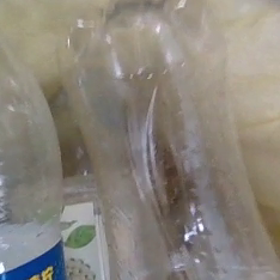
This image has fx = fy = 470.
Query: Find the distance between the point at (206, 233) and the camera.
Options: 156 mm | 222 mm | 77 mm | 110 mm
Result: 156 mm
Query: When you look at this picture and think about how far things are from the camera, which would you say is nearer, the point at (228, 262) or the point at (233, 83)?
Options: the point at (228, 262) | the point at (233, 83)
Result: the point at (228, 262)
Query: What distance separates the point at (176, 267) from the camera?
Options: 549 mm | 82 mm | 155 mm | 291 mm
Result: 155 mm
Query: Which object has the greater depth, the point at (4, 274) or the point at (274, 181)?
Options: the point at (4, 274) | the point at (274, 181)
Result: the point at (274, 181)
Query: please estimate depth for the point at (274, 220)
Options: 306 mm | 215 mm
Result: 306 mm
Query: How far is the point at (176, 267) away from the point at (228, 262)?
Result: 17 mm
